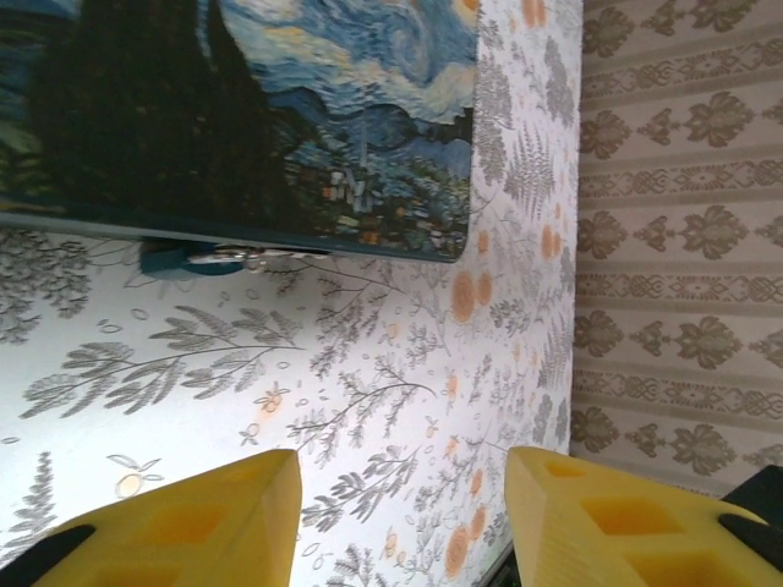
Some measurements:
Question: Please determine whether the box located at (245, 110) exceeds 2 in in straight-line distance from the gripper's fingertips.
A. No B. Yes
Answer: B

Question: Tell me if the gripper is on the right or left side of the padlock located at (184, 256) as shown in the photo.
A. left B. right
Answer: B

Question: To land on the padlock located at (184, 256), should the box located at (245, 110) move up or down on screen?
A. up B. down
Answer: B

